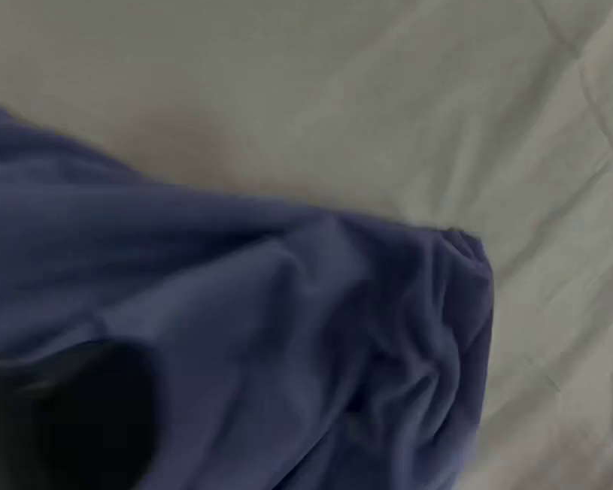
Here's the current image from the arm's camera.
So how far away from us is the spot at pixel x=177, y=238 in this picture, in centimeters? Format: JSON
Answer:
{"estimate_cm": 16.5}
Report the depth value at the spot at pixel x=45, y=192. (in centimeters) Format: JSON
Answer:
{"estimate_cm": 15.5}
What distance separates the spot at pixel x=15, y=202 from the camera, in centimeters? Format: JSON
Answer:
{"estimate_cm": 15.1}
